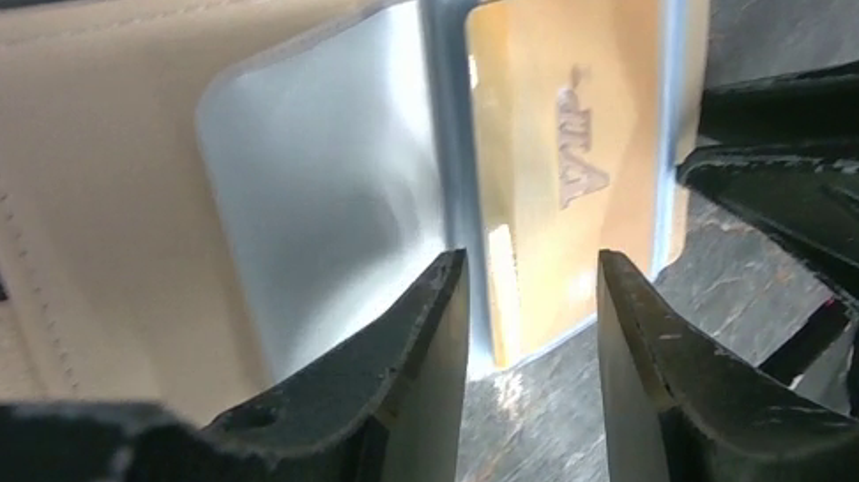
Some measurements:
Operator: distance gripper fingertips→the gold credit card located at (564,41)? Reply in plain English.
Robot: From the end effector fingertips to the gold credit card located at (564,41) it is 1.9 in.
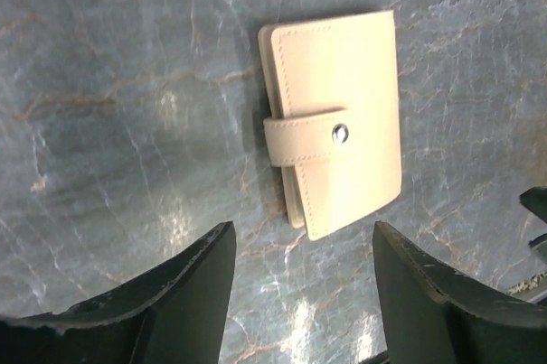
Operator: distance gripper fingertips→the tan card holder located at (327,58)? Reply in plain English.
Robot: From the end effector fingertips to the tan card holder located at (327,58) it is 3.3 in.
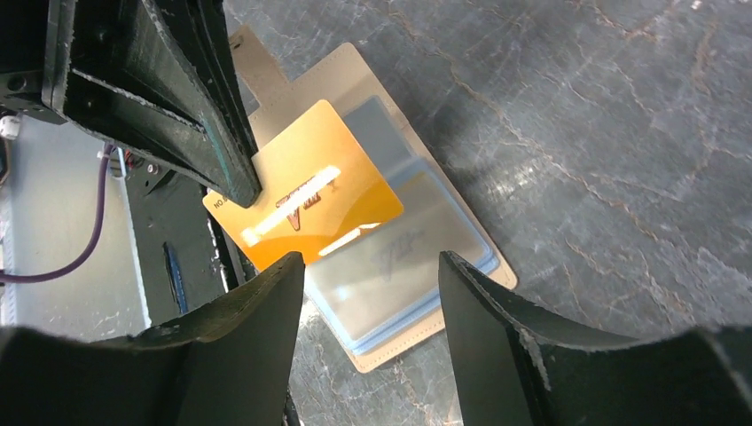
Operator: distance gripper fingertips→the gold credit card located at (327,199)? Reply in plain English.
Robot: From the end effector fingertips to the gold credit card located at (327,199) it is 1.2 in.
